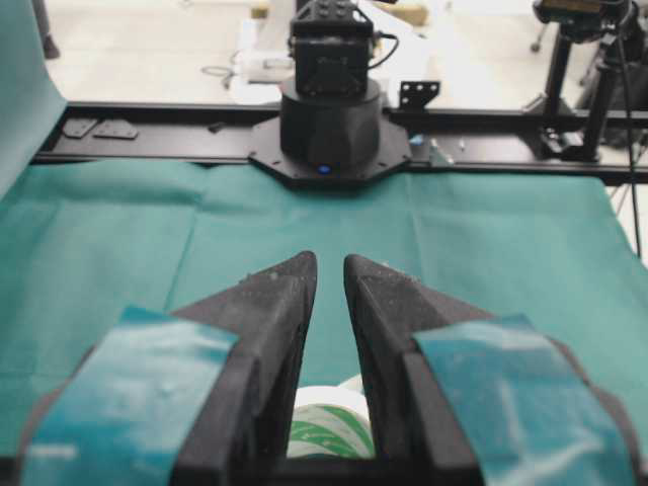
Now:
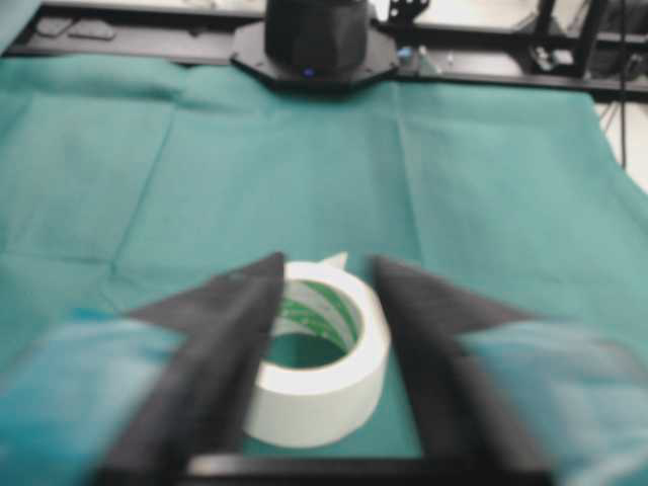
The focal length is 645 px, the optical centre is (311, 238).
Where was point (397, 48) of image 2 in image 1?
[409, 137]
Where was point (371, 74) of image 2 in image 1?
[384, 168]
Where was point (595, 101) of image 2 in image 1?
[606, 185]
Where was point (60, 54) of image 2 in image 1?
[85, 159]
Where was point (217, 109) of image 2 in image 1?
[236, 211]
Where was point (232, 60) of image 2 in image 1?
[250, 158]
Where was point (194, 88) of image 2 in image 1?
[215, 190]
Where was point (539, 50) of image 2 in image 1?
[549, 130]
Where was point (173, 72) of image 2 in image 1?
[194, 173]
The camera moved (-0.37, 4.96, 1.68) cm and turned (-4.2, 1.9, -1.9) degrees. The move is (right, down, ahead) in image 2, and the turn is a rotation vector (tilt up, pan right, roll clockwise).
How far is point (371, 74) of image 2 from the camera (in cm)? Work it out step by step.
Match in image 1: (384, 168)
Lens distortion: small
With the camera's turn undone = (384, 168) rotated by (4.2, -1.9, 1.9) degrees = (366, 122)
Shift in y = 122 - 74 = 48 px
Pixels from centre = 122 - 238 = -116 px
Depth = (focal length * move down - pixels from centre * move ahead) / shift = (645 * 4.96 - (-116) * 1.68) / 48 = (3199.2 - (-194.88)) / 48 = 3394.08 / 48 = 70.7 cm
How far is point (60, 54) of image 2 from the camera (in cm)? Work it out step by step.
Match in image 1: (85, 159)
Lens distortion: small
With the camera's turn undone = (85, 159) rotated by (4.2, -1.9, 1.9) degrees = (61, 101)
Shift in y = 101 - 54 = 47 px
Pixels from centre = 101 - 238 = -137 px
Depth = (focal length * move down - pixels from centre * move ahead) / shift = (645 * 4.96 - (-137) * 1.68) / 47 = (3199.2 - (-230.16)) / 47 = 3429.36 / 47 = 73.0 cm
